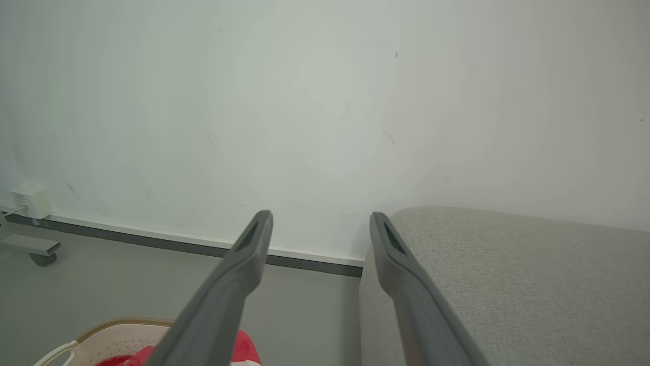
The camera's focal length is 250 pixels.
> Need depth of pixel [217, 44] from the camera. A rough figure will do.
Approximately 51 cm.
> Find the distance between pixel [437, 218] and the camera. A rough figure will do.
About 43 cm.
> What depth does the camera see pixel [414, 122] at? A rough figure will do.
Approximately 54 cm.
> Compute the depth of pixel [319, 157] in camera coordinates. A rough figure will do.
Pixel [319, 157] sits about 60 cm away.
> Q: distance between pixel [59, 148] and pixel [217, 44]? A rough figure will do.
Somewhere around 57 cm.
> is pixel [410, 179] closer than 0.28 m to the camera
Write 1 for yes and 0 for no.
0
